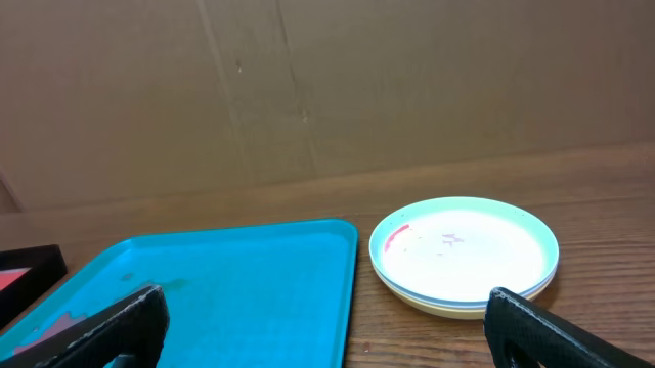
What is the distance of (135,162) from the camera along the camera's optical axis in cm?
73.7

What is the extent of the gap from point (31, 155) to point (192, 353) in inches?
30.76

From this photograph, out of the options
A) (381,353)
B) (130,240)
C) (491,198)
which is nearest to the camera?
(381,353)

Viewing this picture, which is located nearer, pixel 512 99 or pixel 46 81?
pixel 512 99

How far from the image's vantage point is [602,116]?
1.676 feet

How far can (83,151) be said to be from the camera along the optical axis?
755 mm

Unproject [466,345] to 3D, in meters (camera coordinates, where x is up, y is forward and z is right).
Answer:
(-0.135, 0.274, 0.118)

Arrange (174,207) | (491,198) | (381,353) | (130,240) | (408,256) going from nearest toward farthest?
(381,353)
(408,256)
(491,198)
(130,240)
(174,207)

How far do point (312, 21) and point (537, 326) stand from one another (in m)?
0.56

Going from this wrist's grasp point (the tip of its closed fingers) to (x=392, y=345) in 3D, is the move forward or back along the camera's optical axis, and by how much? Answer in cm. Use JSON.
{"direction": "forward", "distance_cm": 19.4}

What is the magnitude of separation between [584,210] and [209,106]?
61.8 centimetres

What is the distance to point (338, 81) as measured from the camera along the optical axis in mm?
573

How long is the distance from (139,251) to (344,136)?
39.7cm

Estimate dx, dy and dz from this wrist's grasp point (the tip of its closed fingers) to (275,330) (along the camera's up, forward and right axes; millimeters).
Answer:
(-112, 233, -48)

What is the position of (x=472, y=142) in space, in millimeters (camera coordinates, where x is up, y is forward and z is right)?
(69, 570, 254)

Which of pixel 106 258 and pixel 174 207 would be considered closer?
pixel 106 258

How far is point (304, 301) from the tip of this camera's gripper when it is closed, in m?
0.28

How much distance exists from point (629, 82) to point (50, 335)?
0.85m

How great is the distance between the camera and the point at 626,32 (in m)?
0.46

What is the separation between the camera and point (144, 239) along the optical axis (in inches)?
21.38

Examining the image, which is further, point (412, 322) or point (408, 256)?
point (408, 256)

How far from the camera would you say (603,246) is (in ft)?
1.11

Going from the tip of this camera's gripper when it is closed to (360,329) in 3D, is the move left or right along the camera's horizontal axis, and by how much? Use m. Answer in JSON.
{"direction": "right", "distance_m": 0.034}

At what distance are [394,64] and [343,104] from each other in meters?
0.11

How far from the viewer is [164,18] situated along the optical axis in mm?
586

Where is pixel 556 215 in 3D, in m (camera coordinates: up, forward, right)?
(-0.039, 0.400, 0.281)

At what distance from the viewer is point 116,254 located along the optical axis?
0.53 metres
